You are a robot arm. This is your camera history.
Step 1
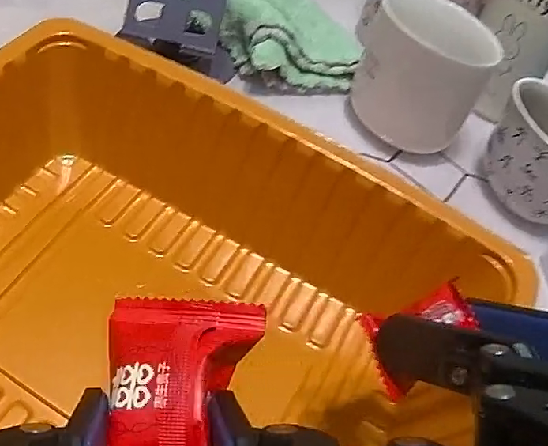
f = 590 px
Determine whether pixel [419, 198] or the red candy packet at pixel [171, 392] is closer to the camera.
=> the red candy packet at pixel [171, 392]
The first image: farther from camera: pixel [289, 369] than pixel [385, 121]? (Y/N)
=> N
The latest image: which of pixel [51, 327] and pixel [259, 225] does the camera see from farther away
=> pixel [259, 225]
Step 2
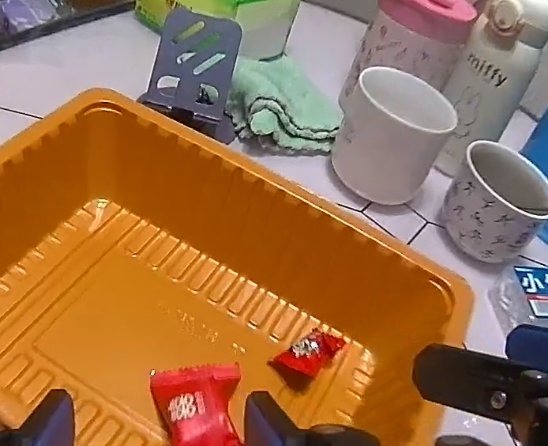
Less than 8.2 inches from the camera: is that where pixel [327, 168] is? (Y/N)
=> N
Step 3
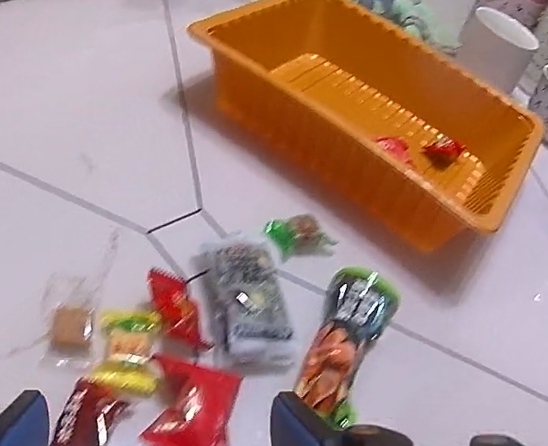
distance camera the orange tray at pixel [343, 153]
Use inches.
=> about 16.9 inches
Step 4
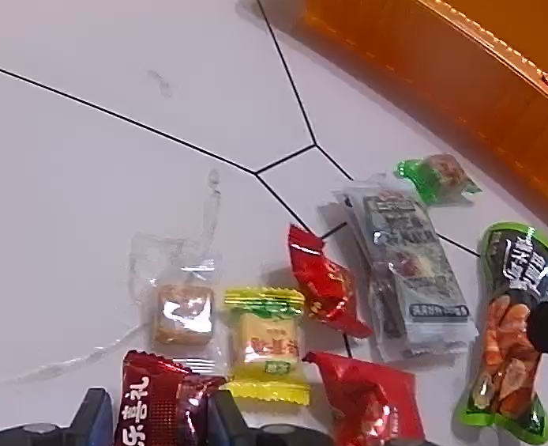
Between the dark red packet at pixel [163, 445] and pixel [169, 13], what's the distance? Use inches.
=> about 11.1 inches
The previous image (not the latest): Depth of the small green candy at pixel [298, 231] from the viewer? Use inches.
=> about 15.6 inches
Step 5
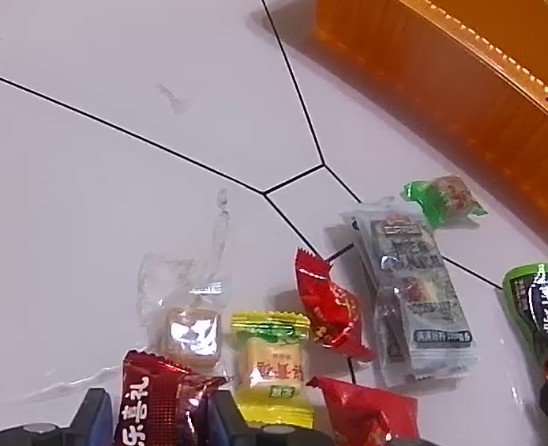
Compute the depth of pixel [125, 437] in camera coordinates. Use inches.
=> about 5.6 inches
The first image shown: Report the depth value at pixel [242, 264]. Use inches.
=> about 11.5 inches
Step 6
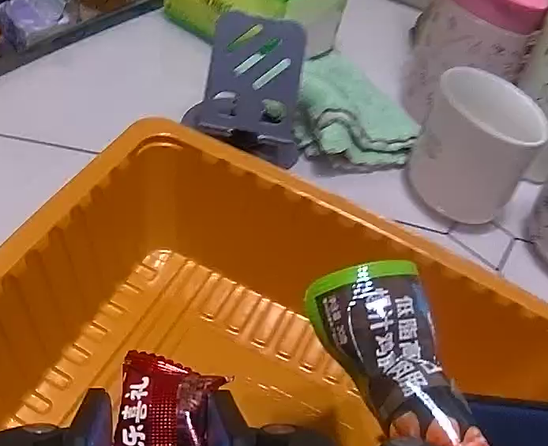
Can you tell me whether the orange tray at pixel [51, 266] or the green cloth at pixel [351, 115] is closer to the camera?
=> the orange tray
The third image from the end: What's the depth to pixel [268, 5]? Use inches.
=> about 15.3 inches
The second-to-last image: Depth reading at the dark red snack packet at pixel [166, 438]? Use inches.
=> about 5.7 inches
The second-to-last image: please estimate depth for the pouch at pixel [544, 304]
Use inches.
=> about 10.9 inches
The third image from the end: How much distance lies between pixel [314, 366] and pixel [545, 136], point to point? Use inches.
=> about 8.2 inches
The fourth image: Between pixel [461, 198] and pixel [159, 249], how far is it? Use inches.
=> about 7.0 inches
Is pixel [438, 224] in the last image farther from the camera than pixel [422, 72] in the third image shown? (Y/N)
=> N
